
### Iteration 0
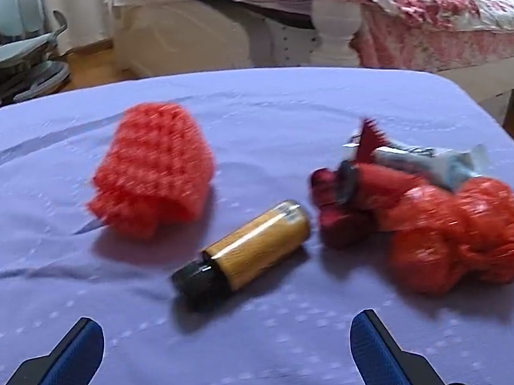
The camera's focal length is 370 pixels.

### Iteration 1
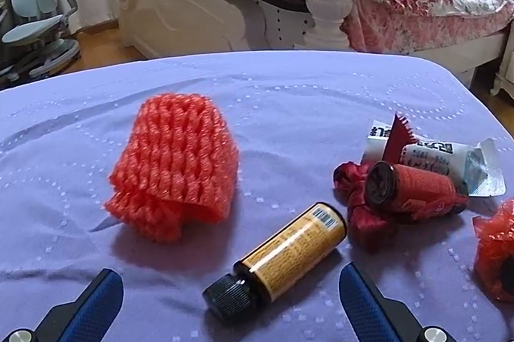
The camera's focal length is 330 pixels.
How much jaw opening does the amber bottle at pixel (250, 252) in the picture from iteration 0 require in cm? 2.3 centimetres
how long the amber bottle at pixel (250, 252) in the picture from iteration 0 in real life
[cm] 6.9 centimetres
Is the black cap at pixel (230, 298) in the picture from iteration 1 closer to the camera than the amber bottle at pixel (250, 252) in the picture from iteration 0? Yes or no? Yes
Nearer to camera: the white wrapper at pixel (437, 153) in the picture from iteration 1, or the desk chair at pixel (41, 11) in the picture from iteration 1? The white wrapper
